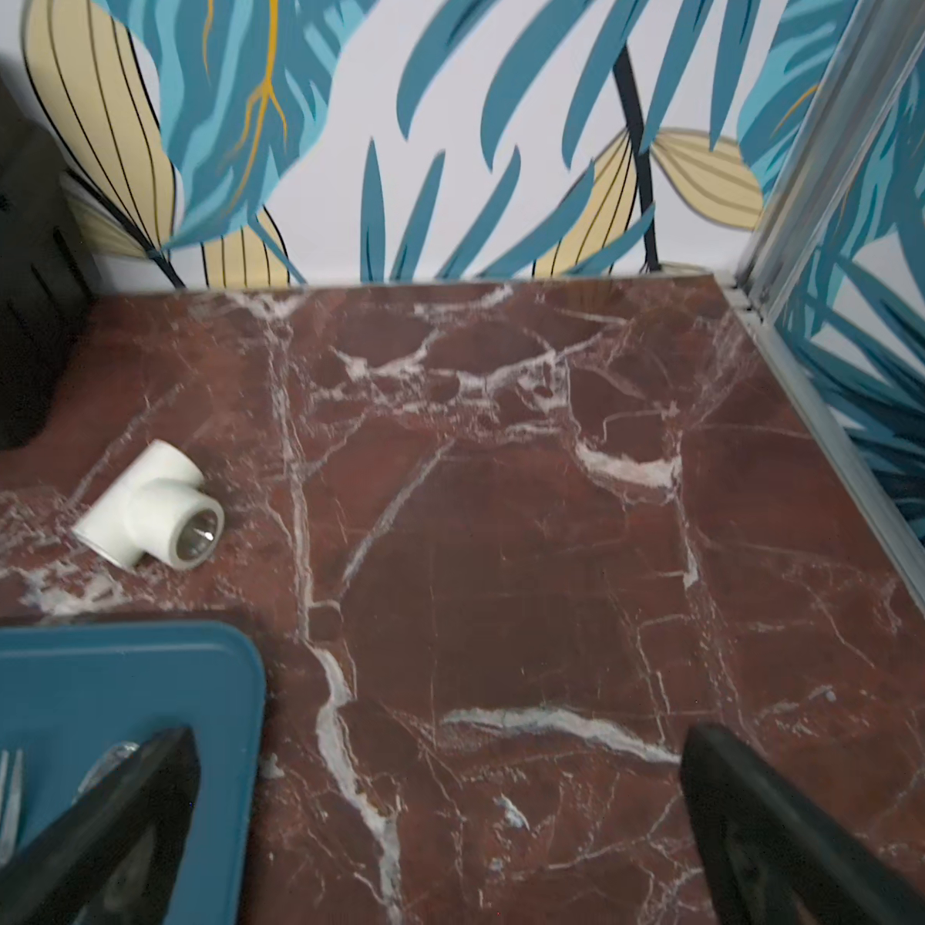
(1) Splitting the photo down the middle, which half would be wrong to throw away if the white tee fitting is needed, right or left?
(A) right
(B) left
Solution: (B) left
(2) Pushing the white tee fitting rightward: does that bring it nearer the image centre?
(A) yes
(B) no
Solution: (A) yes
